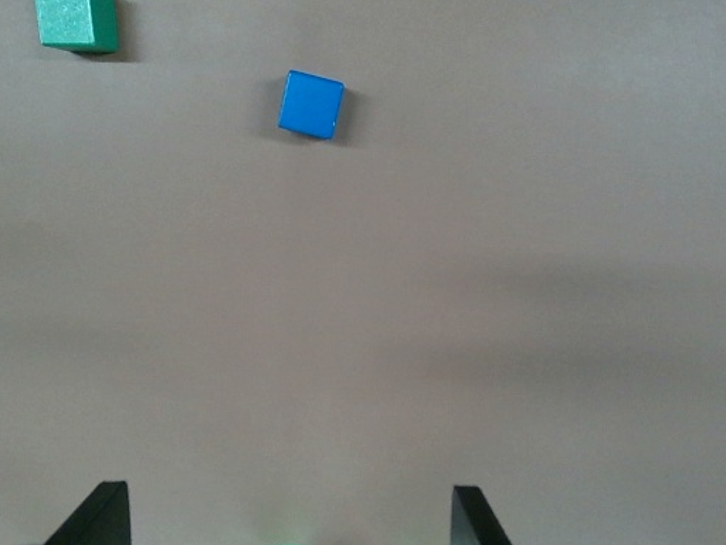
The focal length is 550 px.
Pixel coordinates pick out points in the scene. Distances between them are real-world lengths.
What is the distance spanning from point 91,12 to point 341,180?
264 mm

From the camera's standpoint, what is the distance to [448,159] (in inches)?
21.75

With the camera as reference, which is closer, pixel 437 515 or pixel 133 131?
pixel 133 131

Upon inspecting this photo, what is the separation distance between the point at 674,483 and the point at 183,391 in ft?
1.933

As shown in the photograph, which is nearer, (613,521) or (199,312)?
(199,312)

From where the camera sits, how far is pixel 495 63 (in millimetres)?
530

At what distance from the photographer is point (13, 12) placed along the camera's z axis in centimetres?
50.6

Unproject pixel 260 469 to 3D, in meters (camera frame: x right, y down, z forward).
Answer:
(-0.124, 0.236, 0.643)

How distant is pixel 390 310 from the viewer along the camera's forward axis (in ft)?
1.945

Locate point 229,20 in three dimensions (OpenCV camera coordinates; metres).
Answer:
(-0.125, -0.234, 0.514)

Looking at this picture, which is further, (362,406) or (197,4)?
(362,406)

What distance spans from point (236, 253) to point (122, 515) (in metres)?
0.447

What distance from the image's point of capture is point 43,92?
525 millimetres

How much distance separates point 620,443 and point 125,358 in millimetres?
578

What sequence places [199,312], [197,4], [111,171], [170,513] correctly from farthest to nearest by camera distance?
[170,513], [199,312], [111,171], [197,4]

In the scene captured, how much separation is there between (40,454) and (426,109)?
1.955ft

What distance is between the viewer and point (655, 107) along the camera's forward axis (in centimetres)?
54.5

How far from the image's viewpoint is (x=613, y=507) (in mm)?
665

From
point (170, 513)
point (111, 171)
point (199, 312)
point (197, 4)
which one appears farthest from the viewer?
point (170, 513)

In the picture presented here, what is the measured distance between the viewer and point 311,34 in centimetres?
51.9

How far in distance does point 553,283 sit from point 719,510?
36.8 cm

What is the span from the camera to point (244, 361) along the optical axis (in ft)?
1.984

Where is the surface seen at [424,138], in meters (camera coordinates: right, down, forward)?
(0.059, -0.130, 0.546)
